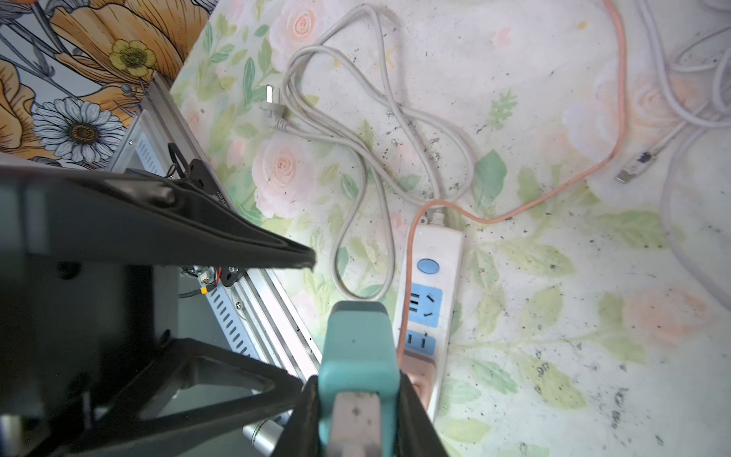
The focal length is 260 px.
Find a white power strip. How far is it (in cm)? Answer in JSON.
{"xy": [438, 242], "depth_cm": 23.4}
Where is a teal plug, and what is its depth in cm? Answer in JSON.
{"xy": [359, 367], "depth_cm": 8.0}
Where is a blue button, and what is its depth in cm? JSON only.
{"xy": [427, 265], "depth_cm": 23.8}
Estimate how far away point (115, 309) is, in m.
0.10
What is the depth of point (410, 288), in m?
0.24
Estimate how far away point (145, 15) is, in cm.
41.8
